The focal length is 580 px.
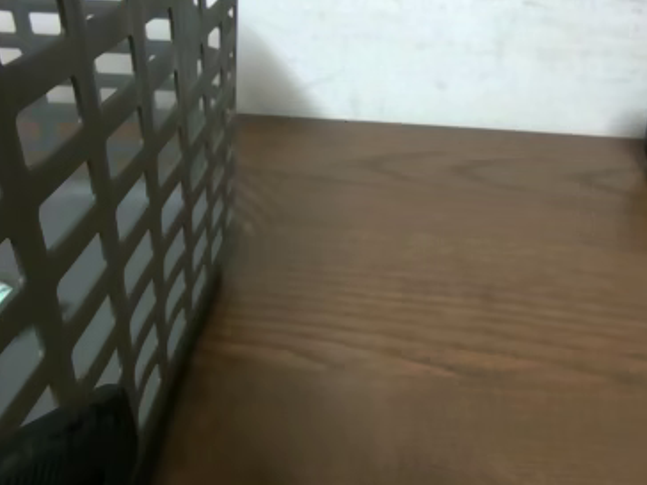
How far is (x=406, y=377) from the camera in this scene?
1.050 feet

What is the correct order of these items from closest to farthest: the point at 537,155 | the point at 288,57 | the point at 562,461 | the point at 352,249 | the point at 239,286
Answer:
the point at 562,461 < the point at 239,286 < the point at 352,249 < the point at 537,155 < the point at 288,57

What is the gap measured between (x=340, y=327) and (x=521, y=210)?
0.658 ft

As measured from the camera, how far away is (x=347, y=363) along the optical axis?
0.331m

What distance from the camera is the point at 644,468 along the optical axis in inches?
10.39

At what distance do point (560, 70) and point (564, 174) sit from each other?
0.118 m

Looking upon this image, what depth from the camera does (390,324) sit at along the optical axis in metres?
0.356

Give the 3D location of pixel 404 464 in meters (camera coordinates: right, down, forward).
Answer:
(0.039, 0.106, 0.277)

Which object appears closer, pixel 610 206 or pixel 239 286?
pixel 239 286

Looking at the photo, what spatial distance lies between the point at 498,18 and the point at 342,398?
40.5 centimetres

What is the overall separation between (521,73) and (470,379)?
36.7cm

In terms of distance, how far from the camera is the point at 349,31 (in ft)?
1.851

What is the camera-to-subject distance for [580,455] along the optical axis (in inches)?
10.74

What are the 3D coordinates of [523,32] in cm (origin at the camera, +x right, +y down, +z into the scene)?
(19.5, -20.6, 53.6)

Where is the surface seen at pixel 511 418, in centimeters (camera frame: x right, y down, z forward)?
(9.8, 9.2, 29.3)

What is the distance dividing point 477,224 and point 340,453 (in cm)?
22.8

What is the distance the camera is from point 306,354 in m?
0.338

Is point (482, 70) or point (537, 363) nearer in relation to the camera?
point (537, 363)

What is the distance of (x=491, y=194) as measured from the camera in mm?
484

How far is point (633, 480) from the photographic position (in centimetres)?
25.9

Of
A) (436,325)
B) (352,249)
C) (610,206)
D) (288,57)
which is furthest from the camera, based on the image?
(288,57)

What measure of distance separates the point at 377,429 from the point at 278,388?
0.195 feet

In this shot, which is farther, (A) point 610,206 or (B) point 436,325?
(A) point 610,206
